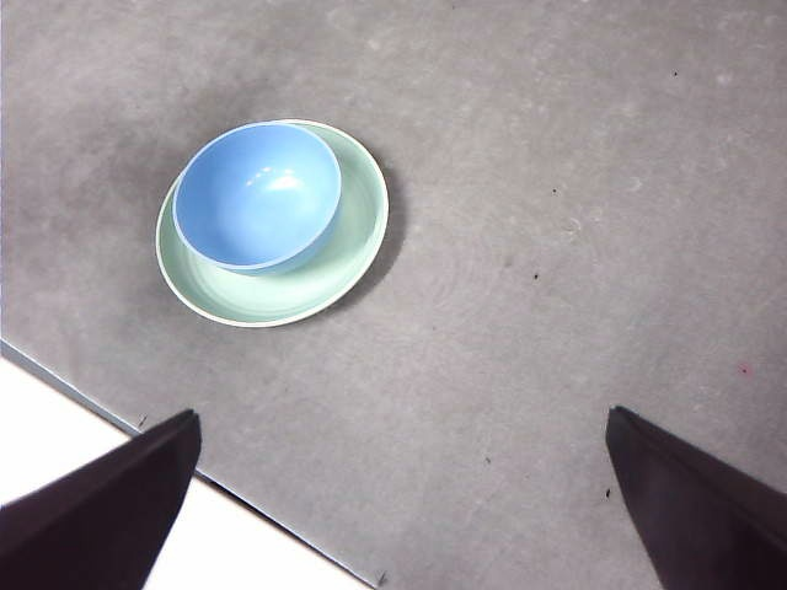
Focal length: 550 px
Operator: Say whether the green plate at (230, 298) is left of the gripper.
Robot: yes
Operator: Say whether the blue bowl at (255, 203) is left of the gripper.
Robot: yes
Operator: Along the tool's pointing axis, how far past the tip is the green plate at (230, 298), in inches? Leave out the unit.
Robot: 13.0
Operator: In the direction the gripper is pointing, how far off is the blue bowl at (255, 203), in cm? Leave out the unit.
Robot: 38.0
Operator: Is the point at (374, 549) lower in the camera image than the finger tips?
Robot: yes
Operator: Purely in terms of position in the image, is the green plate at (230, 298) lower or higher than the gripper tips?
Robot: higher
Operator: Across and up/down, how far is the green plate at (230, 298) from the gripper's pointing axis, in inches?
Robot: left by 5.7, down by 4.0
